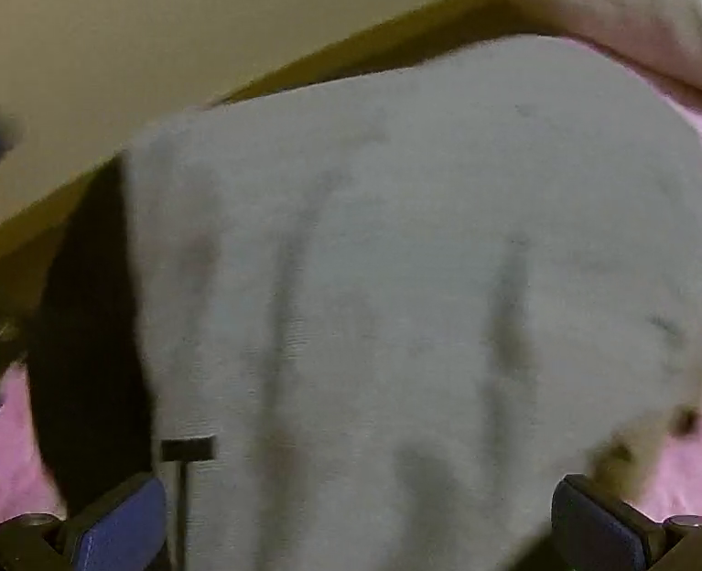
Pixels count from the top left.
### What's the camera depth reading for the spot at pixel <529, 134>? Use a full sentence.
From where the picture was taken, the spot at pixel <529, 134> is about 340 mm away.

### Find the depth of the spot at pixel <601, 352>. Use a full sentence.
In this image, the depth of the spot at pixel <601, 352> is roughly 271 mm.

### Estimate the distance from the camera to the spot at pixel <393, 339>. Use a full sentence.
The depth at the spot at pixel <393, 339> is 259 mm.

